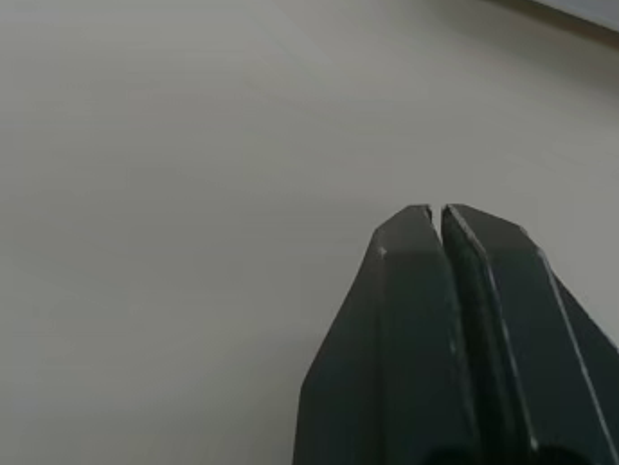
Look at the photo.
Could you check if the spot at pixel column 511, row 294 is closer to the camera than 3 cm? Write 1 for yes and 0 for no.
0
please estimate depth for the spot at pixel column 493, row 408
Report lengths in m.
About 0.061 m
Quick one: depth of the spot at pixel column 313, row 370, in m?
About 0.068 m
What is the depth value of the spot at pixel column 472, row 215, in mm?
About 87 mm
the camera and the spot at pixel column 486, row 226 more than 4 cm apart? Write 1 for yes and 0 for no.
1
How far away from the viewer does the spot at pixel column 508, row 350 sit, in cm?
About 6.2 cm
